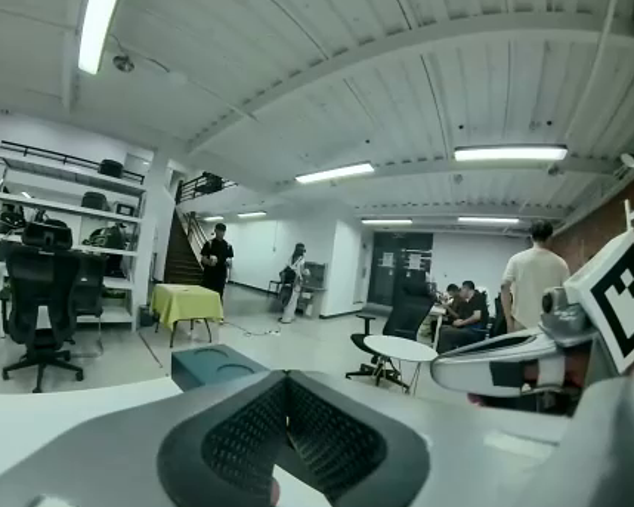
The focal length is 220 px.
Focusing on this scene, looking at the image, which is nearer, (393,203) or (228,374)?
(228,374)

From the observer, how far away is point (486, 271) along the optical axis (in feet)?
17.250

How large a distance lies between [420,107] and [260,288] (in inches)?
215.80

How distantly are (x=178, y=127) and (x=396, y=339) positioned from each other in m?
3.797

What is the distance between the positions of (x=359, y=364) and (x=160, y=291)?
8.787 feet

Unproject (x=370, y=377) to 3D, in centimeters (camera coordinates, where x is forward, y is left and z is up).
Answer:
(230.0, -62.6, -138.7)

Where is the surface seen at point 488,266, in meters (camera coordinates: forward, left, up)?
(5.252, -4.534, -0.301)

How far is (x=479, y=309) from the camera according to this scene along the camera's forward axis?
2.683 m

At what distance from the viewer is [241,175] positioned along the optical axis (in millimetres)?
4105

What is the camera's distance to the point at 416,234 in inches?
248.91

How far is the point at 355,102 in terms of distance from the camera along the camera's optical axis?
2192 mm

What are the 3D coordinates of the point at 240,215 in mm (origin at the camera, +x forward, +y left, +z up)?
(6199, 2214, 1140)

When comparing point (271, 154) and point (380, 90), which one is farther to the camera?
point (271, 154)

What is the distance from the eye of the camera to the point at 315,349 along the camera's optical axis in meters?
3.053

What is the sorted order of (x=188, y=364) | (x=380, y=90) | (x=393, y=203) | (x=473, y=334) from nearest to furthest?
(x=188, y=364) < (x=380, y=90) < (x=473, y=334) < (x=393, y=203)

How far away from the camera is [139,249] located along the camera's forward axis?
97.78 inches

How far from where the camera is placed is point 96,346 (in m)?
1.517

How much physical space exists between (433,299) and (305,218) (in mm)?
4065

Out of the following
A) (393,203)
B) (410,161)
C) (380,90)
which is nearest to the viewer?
(380,90)

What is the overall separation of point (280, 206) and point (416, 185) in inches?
139.05

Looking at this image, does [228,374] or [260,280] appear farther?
[260,280]

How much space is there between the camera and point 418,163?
323.4 cm

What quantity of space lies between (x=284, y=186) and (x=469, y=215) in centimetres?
403.8
